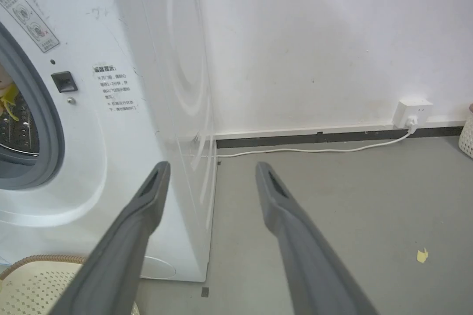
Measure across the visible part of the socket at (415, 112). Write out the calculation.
True span ≈ 11.6 cm
Opposite edges: (394, 114), (430, 112)
Span in pixels = √((430 − 394)² + (114 − 112)²) = 36 px
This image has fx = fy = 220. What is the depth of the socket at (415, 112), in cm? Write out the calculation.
Distance = focal length × true span / span in pixels = 220 × 11.6 / 36 = 70.9 cm
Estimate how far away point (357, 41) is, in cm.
61.7
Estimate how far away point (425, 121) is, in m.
0.72
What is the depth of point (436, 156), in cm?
68.8
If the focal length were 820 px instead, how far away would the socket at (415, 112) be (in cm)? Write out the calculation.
Distance = focal length × true span / span in pixels = 820 × 11.6 / 36 = 264.2 cm
